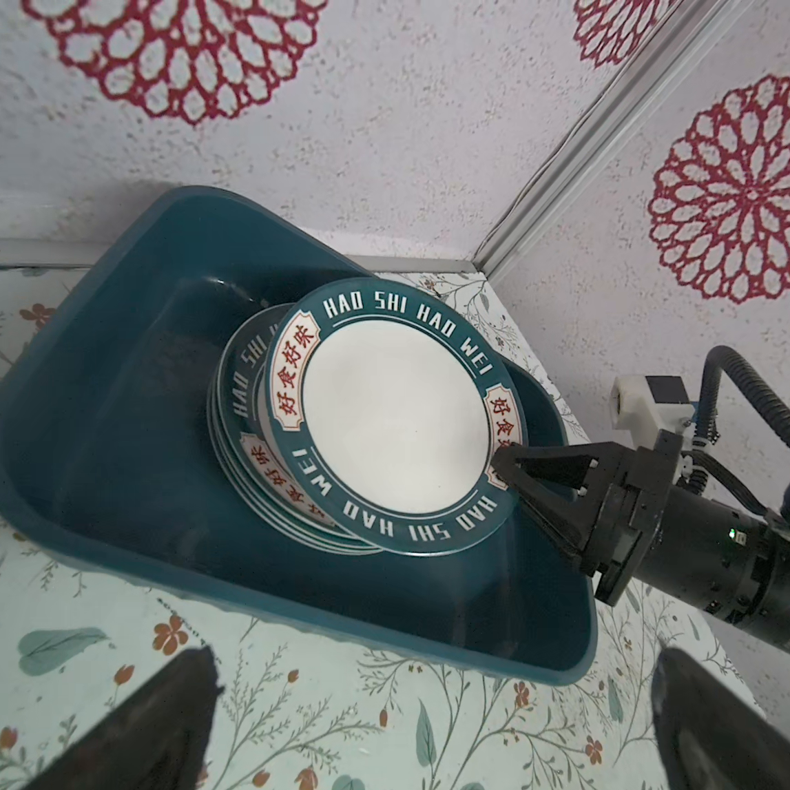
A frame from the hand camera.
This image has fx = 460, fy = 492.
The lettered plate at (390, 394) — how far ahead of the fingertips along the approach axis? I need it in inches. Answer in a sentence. The lettered plate at (390, 394) lies ahead of the gripper tips, along the gripper axis, by 8.5in.
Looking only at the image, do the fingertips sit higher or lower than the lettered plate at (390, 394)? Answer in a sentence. In the image, the fingertips appear lower than the lettered plate at (390, 394).
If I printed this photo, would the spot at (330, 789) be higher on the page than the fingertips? No.
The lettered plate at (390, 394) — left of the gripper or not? yes
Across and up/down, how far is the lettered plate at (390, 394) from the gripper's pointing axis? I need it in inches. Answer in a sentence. The alignment correction needed for the lettered plate at (390, 394) in the end effector's frame is 0.9in left and 1.6in down.
